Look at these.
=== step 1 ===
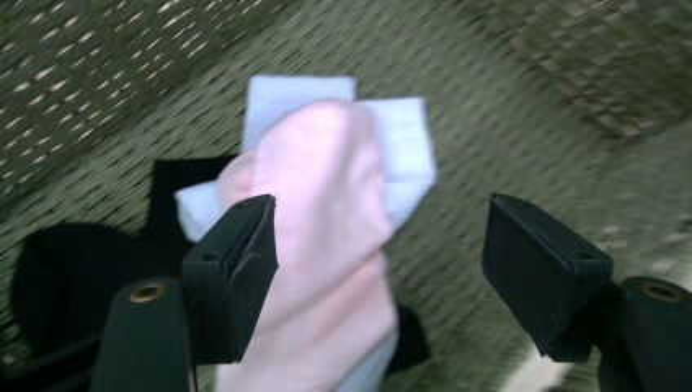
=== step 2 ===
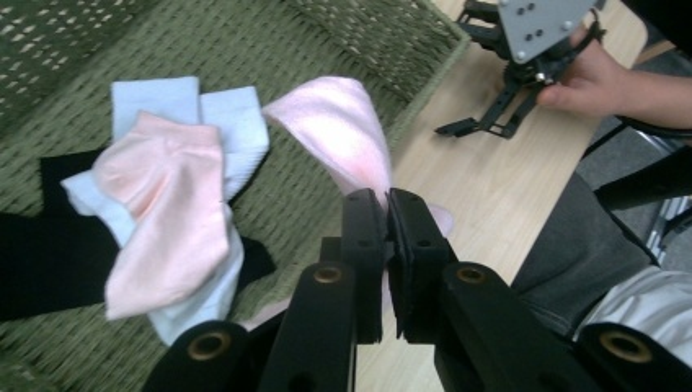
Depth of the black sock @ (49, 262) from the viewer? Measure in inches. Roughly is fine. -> 10
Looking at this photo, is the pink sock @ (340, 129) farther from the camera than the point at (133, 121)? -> nope
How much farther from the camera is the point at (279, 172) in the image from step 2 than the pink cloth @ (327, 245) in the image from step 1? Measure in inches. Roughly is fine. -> 6
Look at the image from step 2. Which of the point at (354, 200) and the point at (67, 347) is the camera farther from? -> point at (67, 347)
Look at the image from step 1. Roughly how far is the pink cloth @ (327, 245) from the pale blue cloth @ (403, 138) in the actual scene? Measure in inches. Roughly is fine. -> 4
